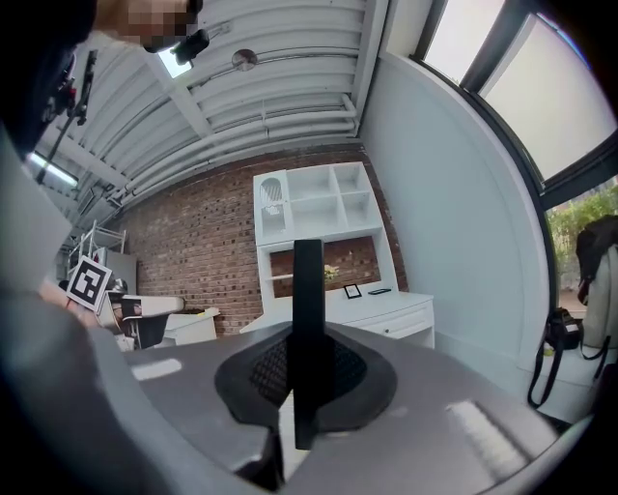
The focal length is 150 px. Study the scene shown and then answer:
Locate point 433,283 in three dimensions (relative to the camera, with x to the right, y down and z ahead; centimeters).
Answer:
(95.5, 27.9, 90.5)

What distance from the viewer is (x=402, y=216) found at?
1.208m

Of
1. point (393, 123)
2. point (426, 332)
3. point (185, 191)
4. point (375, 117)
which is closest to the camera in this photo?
point (426, 332)

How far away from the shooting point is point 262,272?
1.009m

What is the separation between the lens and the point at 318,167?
1166 millimetres

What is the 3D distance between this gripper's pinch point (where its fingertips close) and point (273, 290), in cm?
116.1

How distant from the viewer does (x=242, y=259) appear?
1334 mm

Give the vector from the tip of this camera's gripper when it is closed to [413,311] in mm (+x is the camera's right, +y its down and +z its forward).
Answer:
(524, 264, 487)

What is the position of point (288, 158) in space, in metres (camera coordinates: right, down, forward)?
(-0.246, -1.058, 1.554)

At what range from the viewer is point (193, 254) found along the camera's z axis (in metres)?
1.356

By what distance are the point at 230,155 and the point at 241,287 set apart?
1.504 meters

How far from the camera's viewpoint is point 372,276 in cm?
127.4

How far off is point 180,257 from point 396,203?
239.4 centimetres

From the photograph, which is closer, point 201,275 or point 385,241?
point 385,241

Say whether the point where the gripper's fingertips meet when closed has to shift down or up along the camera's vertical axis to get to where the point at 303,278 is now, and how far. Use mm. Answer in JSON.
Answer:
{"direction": "up", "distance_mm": 32}

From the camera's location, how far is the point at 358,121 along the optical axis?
1.289 meters

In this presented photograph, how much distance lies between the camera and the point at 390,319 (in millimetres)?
590

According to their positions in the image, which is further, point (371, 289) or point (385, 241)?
point (371, 289)

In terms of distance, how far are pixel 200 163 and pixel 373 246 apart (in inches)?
86.93

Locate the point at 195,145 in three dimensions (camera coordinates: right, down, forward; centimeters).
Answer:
(-124.1, -111.6, 115.4)

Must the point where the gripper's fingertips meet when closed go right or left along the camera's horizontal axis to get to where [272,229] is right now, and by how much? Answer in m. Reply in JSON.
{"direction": "left", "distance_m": 0.262}

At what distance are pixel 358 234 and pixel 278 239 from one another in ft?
2.129

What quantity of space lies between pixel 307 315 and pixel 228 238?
60.39 inches

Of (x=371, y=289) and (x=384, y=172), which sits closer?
(x=371, y=289)

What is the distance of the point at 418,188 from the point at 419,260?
59.0 cm

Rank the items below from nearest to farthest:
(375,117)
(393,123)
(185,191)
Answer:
(393,123) → (375,117) → (185,191)

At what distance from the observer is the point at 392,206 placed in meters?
1.333
